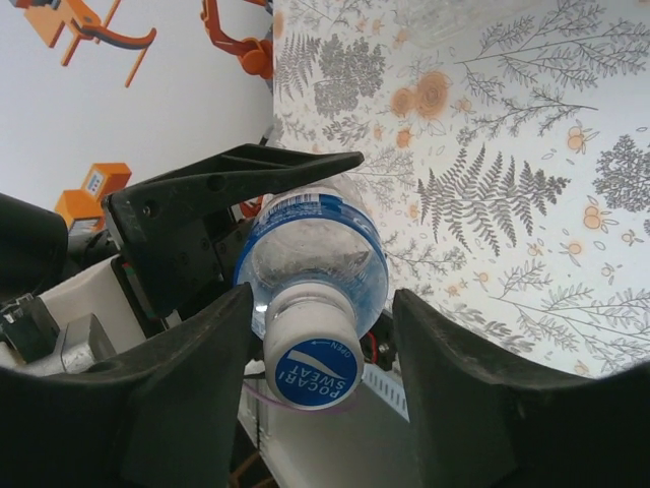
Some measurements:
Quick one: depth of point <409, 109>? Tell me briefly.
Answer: Around 16.8 in.
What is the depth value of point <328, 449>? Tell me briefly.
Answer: Approximately 27.2 in.
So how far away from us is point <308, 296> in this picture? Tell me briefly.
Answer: Maybe 5.3 in.
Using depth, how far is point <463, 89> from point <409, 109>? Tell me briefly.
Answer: It comes to 2.8 in.
